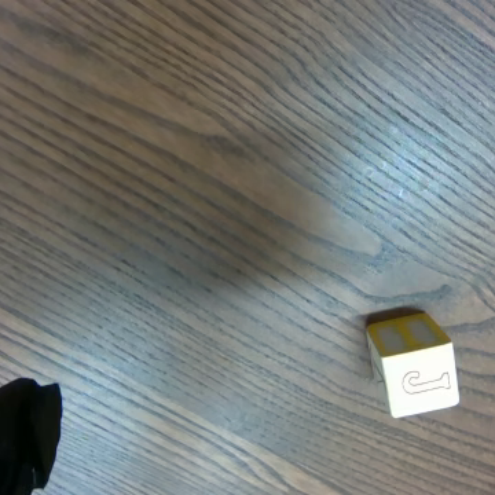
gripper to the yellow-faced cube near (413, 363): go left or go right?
Right
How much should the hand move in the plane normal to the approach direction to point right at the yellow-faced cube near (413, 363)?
Right by 6.1 cm and down by 5.0 cm
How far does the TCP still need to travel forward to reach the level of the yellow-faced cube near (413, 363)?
7.2 cm
